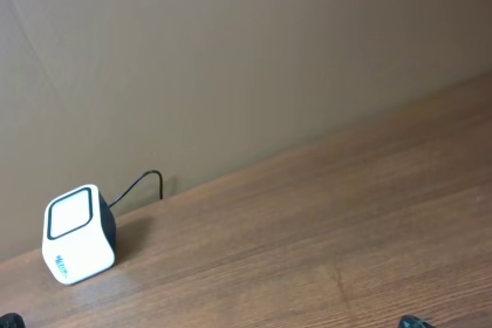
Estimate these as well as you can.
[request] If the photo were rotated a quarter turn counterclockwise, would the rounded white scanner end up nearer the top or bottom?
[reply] bottom
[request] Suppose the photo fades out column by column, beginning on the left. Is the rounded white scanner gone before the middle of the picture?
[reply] yes
